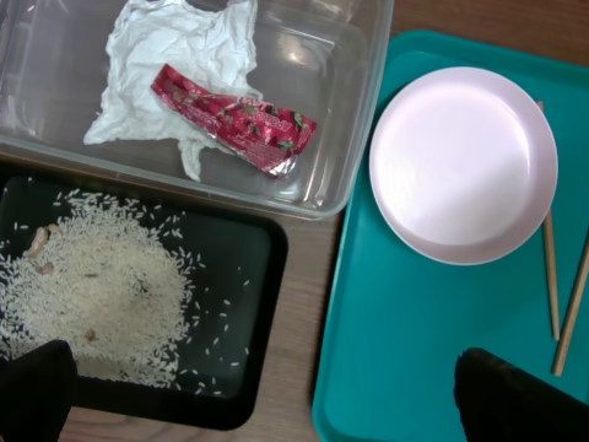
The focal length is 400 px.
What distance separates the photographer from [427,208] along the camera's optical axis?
0.398 metres

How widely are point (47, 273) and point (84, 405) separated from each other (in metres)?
0.121

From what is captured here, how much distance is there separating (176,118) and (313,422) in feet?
0.981

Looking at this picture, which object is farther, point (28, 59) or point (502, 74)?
point (502, 74)

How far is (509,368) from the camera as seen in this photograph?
0.269 feet

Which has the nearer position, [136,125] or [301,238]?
[136,125]

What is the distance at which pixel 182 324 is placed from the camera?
0.363m

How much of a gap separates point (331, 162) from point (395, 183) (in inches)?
2.57

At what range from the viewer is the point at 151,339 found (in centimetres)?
35.8

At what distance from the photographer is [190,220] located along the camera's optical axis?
365 mm

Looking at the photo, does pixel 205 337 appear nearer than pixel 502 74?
Yes

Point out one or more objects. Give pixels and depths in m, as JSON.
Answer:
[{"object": "white napkin", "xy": [169, 58], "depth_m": 0.327}, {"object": "red wrapper", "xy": [236, 123], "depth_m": 0.332}, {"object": "rice scraps", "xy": [95, 289], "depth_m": 0.350}]

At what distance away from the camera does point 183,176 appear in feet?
1.179

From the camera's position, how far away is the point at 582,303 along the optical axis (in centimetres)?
42.8

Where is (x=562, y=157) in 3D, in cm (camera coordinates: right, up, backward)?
(27.4, 6.5, -42.4)

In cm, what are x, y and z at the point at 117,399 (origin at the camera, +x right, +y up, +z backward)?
(-16.0, -16.1, -34.6)

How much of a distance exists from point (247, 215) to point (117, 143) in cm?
13.5

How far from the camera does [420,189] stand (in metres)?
0.396
